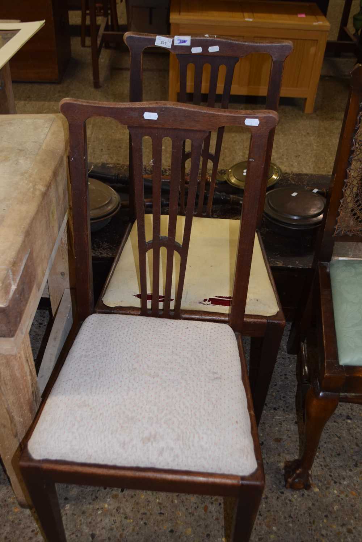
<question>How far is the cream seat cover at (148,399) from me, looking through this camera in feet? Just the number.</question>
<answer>5</answer>
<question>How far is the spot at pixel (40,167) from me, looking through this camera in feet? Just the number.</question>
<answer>6</answer>
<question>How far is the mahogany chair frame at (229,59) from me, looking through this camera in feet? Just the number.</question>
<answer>6</answer>
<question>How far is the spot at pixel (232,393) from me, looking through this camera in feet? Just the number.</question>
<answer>5</answer>
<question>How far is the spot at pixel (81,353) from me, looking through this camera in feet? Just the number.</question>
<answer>5</answer>
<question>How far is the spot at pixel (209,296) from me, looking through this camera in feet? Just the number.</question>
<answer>6</answer>
